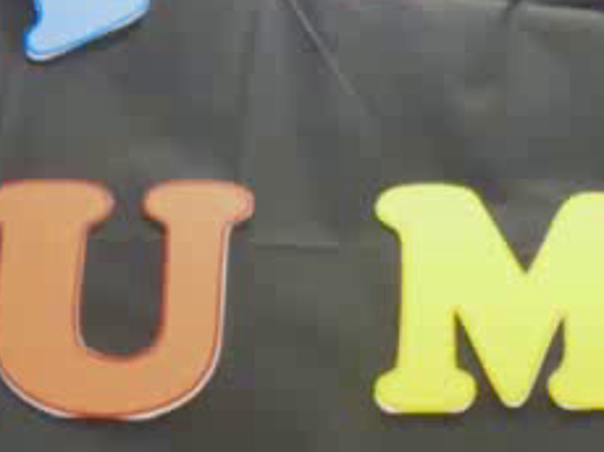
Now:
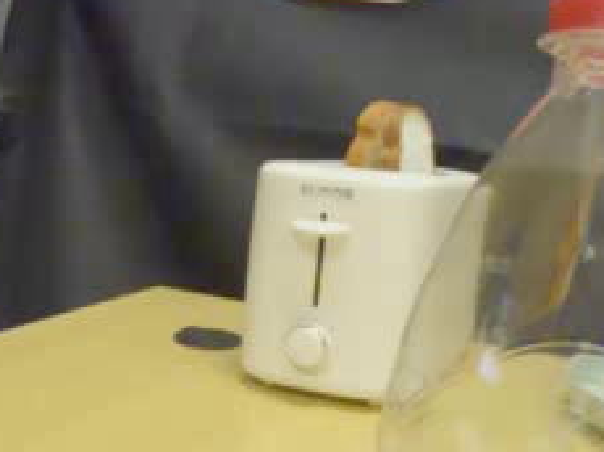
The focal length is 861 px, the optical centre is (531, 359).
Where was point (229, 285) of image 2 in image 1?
out of view
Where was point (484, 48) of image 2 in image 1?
[228, 450]
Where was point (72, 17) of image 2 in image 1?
out of view
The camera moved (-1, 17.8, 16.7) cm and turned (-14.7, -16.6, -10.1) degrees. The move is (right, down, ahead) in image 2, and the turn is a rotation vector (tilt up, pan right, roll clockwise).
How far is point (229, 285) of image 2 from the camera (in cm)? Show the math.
Same point in image 1: out of view, so can't triangulate
Depth ≈ 82.4 cm
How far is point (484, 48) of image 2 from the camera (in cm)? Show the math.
Same point in image 1: (228, 450)
Lens distortion: too large to triangulate
Depth ≈ 75.8 cm
